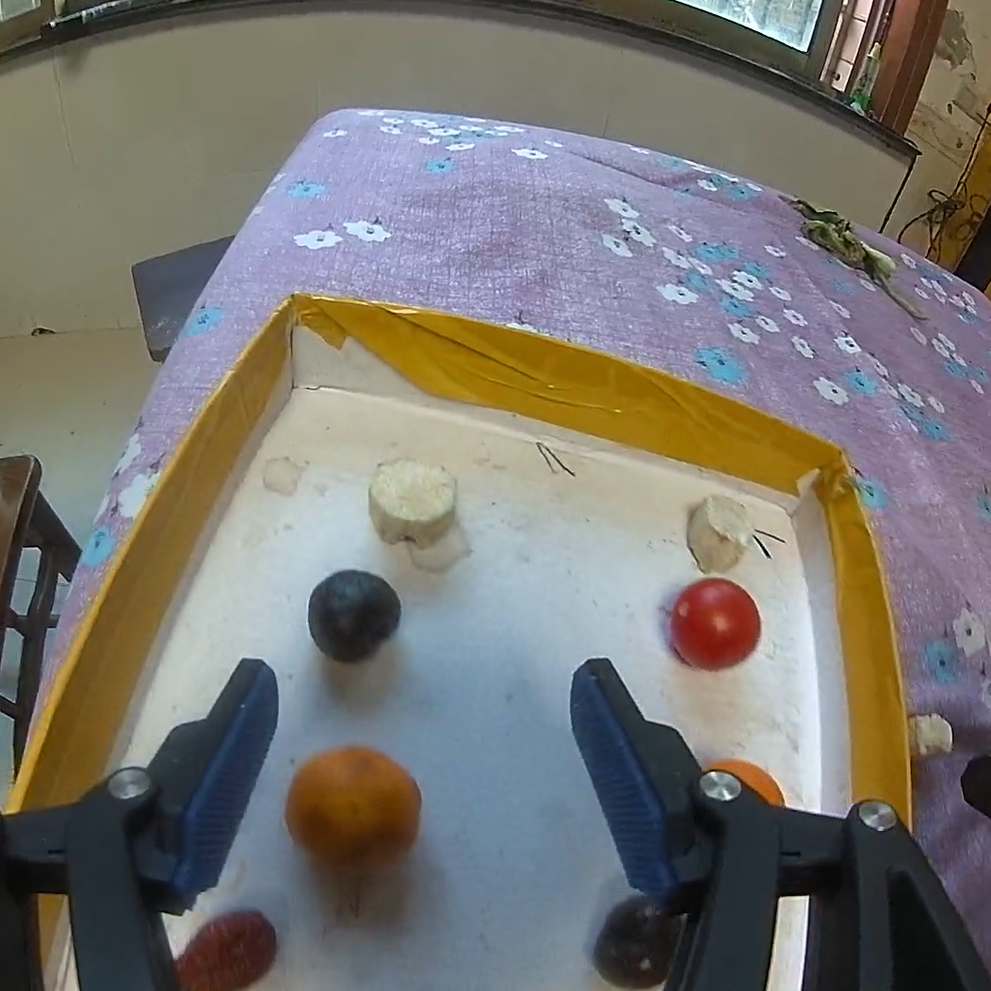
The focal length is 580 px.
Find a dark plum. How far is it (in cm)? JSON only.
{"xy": [353, 614], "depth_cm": 15.1}
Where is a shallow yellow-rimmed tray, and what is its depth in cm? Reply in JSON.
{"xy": [205, 473], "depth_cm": 16.4}
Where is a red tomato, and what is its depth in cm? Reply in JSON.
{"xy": [714, 624], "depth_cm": 15.6}
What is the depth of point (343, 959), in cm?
11.4
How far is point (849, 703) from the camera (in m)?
0.15
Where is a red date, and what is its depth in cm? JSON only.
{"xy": [226, 955], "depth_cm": 10.0}
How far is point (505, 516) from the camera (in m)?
0.20
